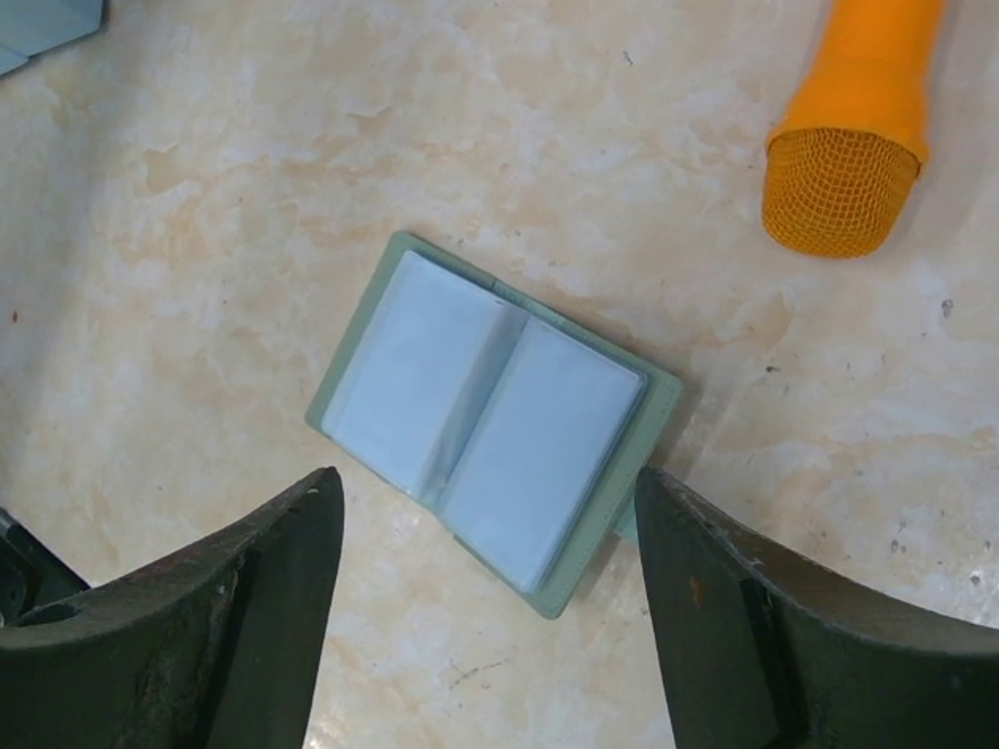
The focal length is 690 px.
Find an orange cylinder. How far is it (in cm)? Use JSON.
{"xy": [845, 142], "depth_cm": 20.7}
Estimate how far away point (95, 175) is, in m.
0.43
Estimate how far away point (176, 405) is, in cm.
38.3
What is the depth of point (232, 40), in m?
0.38
